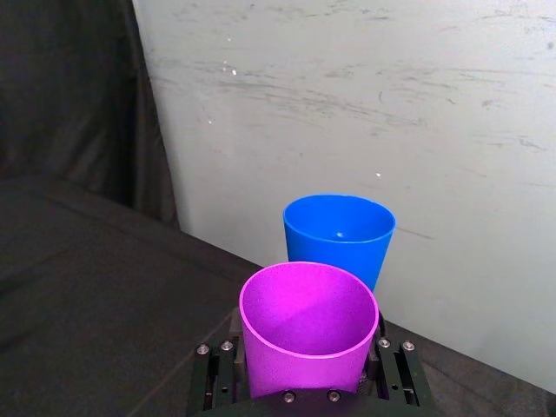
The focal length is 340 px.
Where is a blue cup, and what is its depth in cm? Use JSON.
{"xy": [344, 232], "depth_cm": 22.6}
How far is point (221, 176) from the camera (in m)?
0.84
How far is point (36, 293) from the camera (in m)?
0.39
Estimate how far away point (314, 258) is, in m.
0.18
